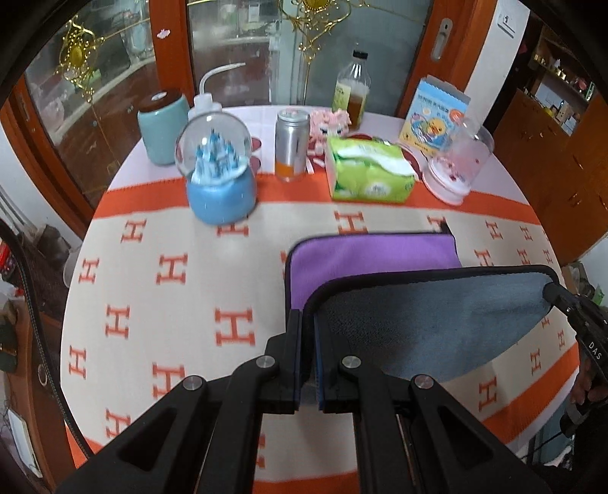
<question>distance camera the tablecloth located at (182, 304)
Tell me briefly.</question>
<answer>About 26.0 cm from the camera.</answer>
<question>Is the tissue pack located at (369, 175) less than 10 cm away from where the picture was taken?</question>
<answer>No.</answer>
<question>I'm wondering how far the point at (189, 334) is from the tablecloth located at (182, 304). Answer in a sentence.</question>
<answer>The distance is about 4.0 cm.</answer>
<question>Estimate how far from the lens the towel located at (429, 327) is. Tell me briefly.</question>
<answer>Estimated at 13.7 cm.</answer>
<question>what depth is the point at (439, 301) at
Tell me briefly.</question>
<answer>13.9 cm, roughly.</answer>
